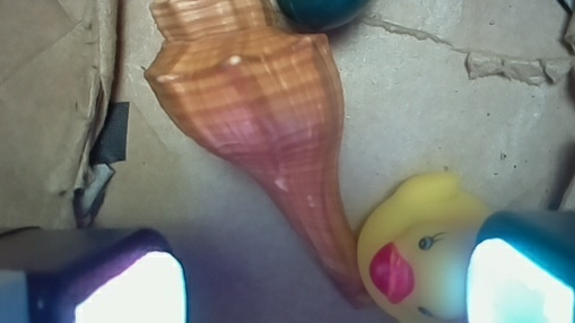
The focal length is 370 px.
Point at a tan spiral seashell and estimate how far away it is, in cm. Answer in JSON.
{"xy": [252, 89], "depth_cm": 6.1}
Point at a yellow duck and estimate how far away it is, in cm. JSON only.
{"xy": [415, 245], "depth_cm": 7.2}
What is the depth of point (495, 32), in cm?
8.5
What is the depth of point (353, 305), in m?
0.083
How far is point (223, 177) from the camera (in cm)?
8.4
